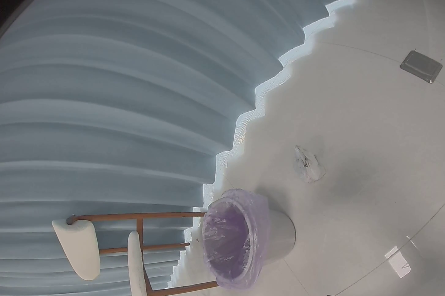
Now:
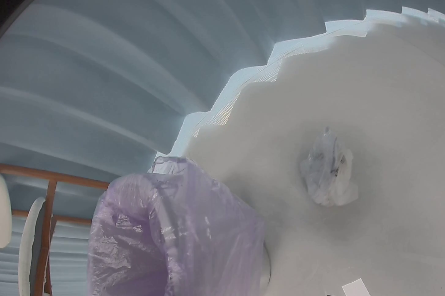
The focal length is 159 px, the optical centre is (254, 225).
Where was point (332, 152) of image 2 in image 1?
[300, 157]
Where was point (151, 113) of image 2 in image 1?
[194, 160]
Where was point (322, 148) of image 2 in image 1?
[297, 156]
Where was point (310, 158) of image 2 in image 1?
[295, 161]
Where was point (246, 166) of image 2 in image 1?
[265, 176]
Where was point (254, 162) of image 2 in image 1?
[269, 172]
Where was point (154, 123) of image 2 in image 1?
[198, 166]
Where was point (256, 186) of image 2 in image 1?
[274, 186]
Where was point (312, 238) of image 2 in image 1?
[310, 202]
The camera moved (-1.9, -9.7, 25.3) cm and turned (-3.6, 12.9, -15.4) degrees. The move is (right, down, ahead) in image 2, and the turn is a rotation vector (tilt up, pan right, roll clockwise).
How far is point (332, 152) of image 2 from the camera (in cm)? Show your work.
Same point in image 1: (300, 157)
Lens distortion: too large to triangulate
Estimated depth ≈ 19.9 cm
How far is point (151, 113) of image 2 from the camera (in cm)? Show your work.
Same point in image 1: (194, 160)
Lens distortion: too large to triangulate
Estimated depth ≈ 39.6 cm
